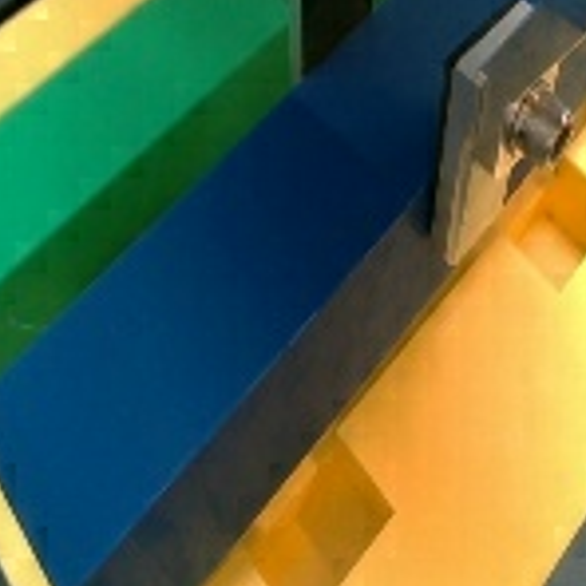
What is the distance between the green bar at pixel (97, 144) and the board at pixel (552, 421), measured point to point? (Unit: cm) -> The distance is about 13.8 cm.
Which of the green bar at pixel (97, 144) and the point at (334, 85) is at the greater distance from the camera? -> The green bar at pixel (97, 144) lies farther out.
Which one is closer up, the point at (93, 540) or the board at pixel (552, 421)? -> Should be the point at (93, 540).
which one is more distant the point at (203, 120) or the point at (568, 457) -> It would be the point at (203, 120).
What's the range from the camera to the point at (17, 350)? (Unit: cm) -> That's 18.0 cm.
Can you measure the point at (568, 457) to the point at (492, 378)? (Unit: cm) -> It comes to 2.5 cm.
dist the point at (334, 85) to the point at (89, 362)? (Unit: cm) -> Looks like 6.7 cm.
